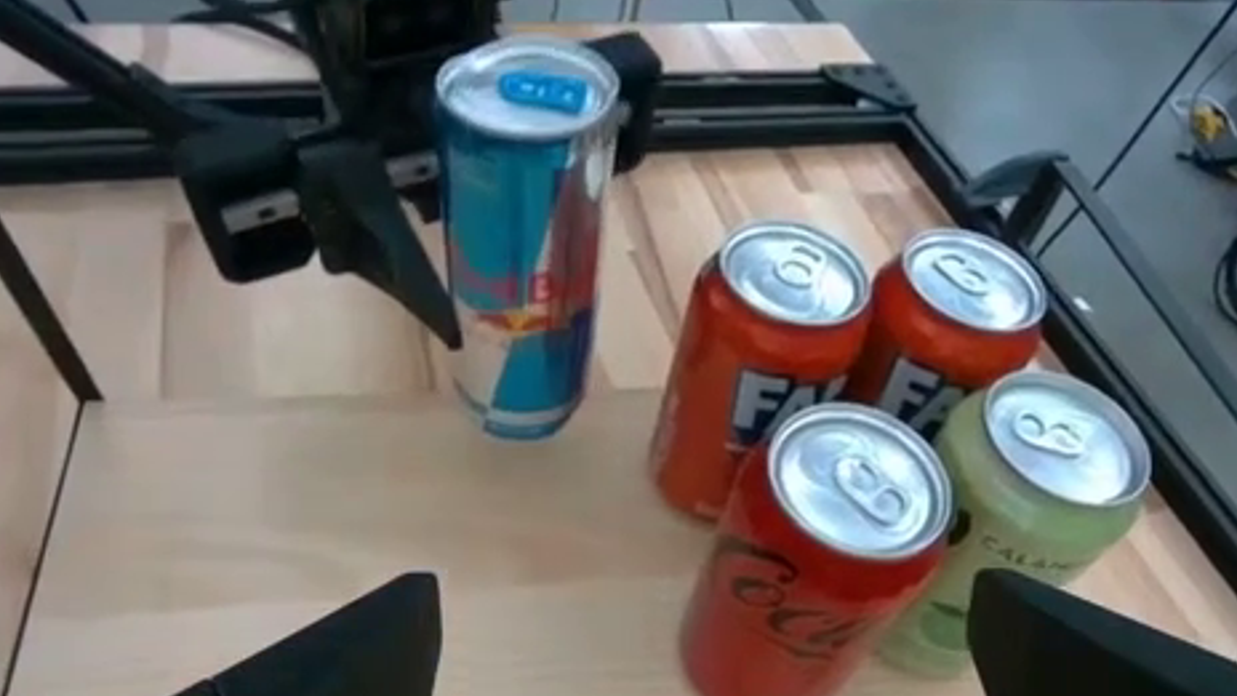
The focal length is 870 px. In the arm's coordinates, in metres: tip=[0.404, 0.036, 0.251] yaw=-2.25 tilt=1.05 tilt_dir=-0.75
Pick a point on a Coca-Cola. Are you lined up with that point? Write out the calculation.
Coca-Cola: pixel (814, 569)
Where the gripper would land if lowered straight down: below the image
Error right in the image ≈ 0.053 m
Error up in the image ≈ 0.074 m
Image right, in the arm's axes = (cos(yaw), sin(yaw)) = (cos(-2.25), sin(-2.25)) = (-0.628, -0.778)
Image up, in the arm's axes = (-sin(yaw), cos(yaw)) = (0.778, -0.628)
Move = error right × image right + error up × image up = 0.053 × (-0.628, -0.778) + 0.074 × (0.778, -0.628) = (0.024, -0.088) m
New position = tip + move = (0.404, 0.036) + (0.024, -0.088) = (0.428, -0.052) m
Distance to move = √(0.024² + (-0.088)²) = 0.091 m
Lined up (within 0.02 m)? 0.091 ≥ 0.02, so no
